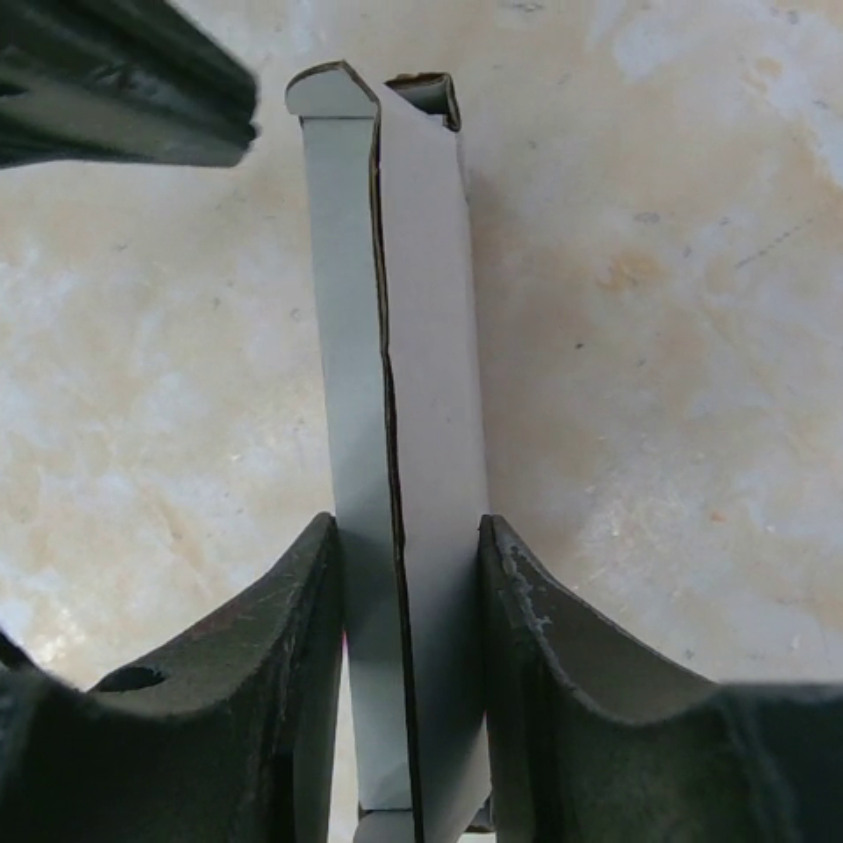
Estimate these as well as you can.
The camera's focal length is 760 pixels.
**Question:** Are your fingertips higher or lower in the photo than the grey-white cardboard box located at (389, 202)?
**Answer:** The fingertips are lower in the photo.

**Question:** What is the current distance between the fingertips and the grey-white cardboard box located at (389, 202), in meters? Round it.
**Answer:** 0.07 meters from the fingertips.

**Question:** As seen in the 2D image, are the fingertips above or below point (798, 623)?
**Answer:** In the 2D image, the fingertips are above point (798, 623).

